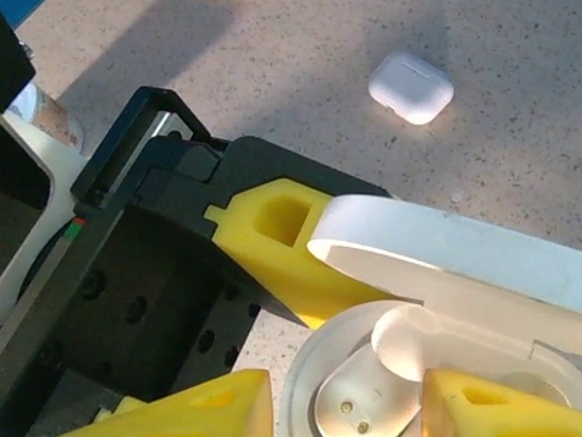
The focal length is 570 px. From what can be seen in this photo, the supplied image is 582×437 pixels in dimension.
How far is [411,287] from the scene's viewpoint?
97mm

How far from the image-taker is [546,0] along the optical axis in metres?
0.413

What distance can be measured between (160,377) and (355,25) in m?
0.375

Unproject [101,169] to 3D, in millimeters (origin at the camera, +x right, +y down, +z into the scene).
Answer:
(-43, -11, 133)

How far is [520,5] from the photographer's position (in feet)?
1.371

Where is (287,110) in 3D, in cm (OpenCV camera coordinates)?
(-0.2, -8.5, 44.1)

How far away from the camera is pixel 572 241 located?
0.343 m

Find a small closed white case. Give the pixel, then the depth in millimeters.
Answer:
(411, 84), 396 millimeters

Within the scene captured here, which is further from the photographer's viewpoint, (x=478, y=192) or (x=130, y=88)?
(x=130, y=88)

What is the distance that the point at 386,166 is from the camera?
0.399 meters

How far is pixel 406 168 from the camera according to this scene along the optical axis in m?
0.394

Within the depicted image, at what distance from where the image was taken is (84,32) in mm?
540

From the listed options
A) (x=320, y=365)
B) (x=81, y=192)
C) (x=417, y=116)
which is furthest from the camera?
(x=417, y=116)

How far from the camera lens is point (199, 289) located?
15.2cm

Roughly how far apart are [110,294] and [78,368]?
0.016m

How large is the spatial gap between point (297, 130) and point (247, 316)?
280mm

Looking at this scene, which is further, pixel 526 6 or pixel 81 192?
pixel 526 6

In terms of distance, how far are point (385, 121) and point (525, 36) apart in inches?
4.94

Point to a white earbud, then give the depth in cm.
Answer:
[357,400], 9.9 cm
